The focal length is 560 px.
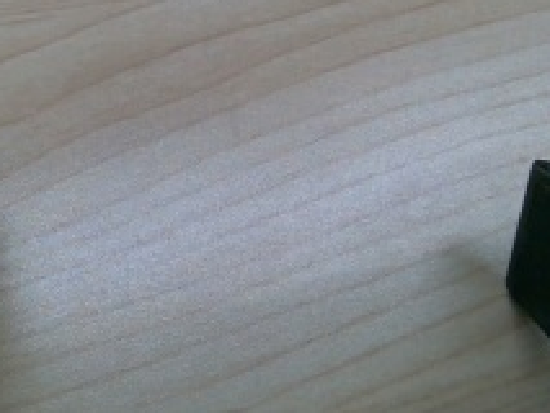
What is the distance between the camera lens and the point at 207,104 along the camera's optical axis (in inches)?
4.30

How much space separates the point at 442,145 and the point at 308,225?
0.031 metres

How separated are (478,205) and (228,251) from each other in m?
0.047

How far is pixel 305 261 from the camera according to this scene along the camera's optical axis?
0.101 meters

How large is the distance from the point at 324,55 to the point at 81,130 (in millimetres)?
52

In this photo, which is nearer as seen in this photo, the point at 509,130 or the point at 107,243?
the point at 107,243

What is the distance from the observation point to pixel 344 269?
10.1 centimetres

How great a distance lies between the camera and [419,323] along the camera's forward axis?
100 millimetres

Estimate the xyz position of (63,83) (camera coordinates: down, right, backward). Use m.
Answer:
(-0.025, -0.042, -0.106)

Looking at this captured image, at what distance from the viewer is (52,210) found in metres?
0.097

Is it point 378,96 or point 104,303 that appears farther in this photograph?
point 378,96

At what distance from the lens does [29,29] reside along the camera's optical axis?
11.0 centimetres

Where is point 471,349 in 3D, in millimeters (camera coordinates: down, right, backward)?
(23, 31, -100)

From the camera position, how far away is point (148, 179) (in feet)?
0.333

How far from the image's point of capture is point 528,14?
12.8cm

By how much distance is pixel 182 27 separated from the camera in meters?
0.115

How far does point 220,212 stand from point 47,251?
3.1cm

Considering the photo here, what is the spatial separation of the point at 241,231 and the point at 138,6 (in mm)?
55

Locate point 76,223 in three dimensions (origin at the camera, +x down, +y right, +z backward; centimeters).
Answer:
(0.3, -3.6, -9.7)

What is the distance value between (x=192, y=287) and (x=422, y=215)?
44 mm
